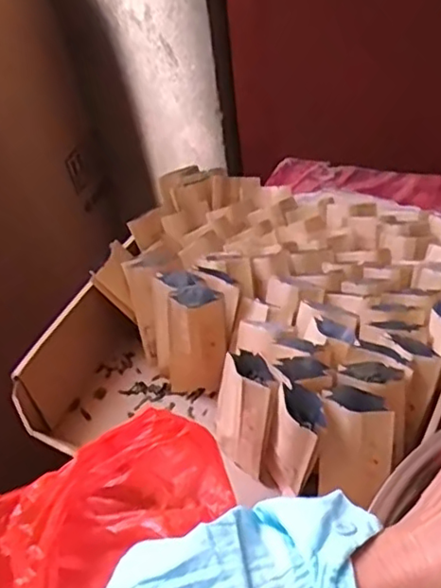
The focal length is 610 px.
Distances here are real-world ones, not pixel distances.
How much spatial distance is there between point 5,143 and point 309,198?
0.455 m

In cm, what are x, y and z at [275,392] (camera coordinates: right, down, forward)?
(3.9, 7.0, 42.5)

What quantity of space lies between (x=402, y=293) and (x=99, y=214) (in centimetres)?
68.6

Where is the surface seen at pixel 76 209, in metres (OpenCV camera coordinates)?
(-0.235, -0.137, 1.022)

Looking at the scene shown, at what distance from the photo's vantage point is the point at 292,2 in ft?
2.400

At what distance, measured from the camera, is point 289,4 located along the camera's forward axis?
737 mm

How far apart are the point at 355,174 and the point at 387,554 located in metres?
0.550

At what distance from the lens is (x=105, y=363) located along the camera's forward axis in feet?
1.939

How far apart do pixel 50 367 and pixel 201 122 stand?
486 millimetres

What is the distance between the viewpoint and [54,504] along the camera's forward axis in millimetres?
398

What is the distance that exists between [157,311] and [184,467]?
16.1cm

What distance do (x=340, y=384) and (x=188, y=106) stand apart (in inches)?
22.37

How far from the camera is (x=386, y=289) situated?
1.607ft

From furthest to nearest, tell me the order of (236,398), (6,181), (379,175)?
(6,181), (379,175), (236,398)

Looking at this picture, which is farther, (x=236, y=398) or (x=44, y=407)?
(x=44, y=407)

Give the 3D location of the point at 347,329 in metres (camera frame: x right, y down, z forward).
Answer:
(0.101, 0.028, 0.476)

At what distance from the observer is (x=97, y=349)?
58.1 cm

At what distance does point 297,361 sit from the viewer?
0.441 m

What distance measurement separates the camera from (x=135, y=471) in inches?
16.43

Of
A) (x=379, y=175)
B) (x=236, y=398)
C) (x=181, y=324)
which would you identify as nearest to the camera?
(x=236, y=398)

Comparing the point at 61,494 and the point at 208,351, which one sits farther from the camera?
the point at 208,351

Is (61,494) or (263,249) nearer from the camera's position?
(61,494)

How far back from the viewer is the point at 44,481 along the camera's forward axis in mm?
405
